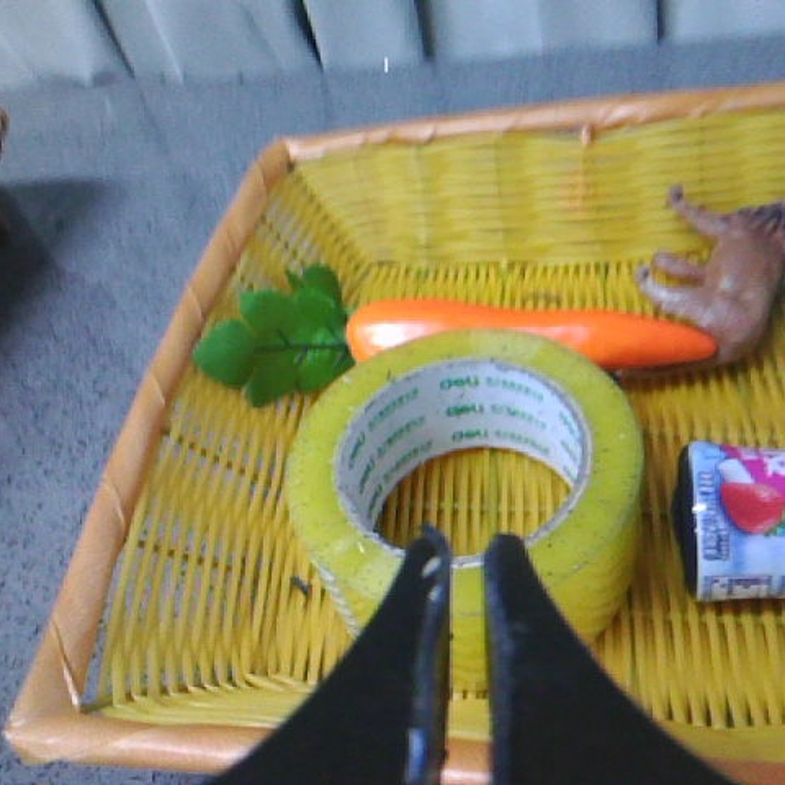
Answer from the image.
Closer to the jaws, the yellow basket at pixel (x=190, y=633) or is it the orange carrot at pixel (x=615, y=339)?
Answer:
the yellow basket
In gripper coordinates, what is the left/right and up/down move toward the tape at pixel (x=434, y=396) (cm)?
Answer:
0.6 cm left; 3.7 cm down
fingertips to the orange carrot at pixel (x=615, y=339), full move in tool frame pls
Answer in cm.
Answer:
6.2 cm right; 2.3 cm down; 18.9 cm forward
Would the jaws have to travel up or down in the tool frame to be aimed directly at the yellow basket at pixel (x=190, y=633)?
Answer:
down
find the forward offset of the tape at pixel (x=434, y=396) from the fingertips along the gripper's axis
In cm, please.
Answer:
16.7 cm
